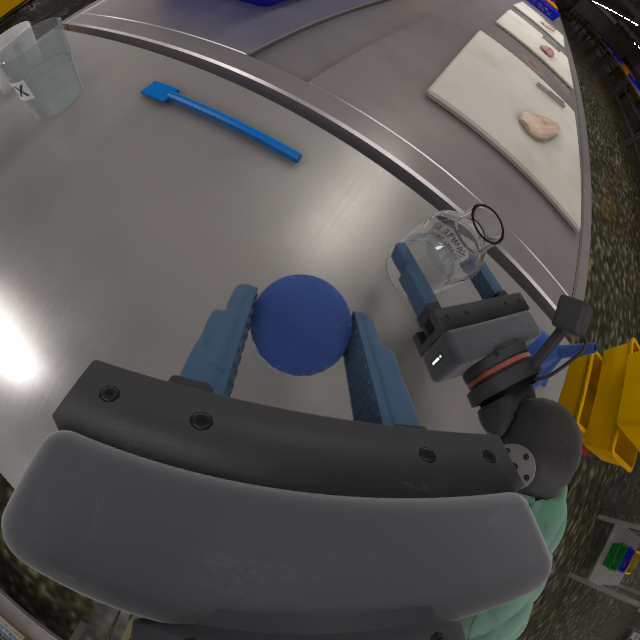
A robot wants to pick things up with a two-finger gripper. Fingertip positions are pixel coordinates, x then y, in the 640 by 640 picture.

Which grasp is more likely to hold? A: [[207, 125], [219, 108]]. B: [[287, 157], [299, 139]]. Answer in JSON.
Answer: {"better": "A", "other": "finger_hits_object"}

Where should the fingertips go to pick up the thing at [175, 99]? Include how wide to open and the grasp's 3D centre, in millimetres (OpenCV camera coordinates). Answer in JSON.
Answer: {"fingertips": [[205, 124], [222, 110]], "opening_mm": 34, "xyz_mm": [-137, -262, 323]}

